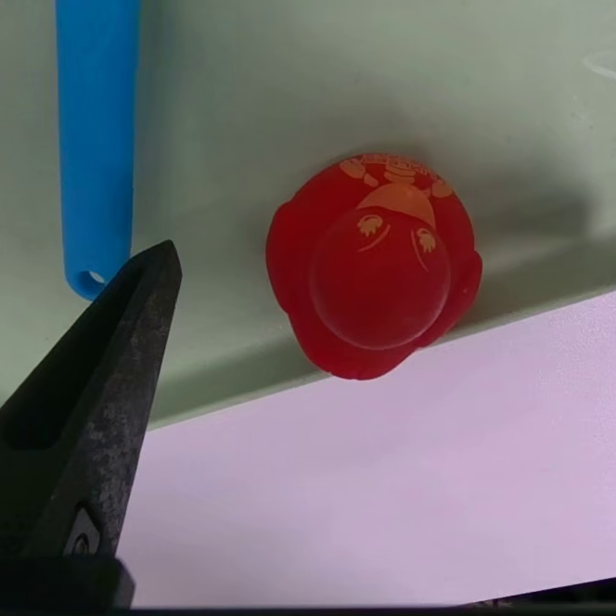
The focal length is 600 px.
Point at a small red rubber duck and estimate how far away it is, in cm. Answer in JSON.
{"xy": [373, 258], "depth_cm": 10.7}
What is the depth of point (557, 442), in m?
0.181
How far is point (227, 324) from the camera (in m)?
0.162
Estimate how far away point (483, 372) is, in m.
0.168
